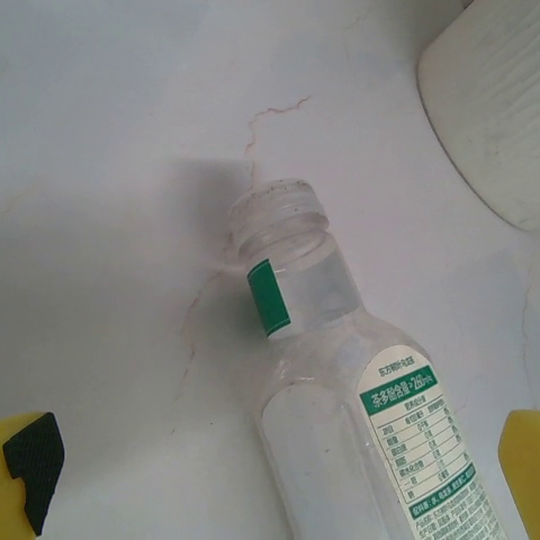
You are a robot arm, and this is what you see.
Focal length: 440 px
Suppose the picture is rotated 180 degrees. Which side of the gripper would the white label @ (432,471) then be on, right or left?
Left
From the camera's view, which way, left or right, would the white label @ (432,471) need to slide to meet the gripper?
Left
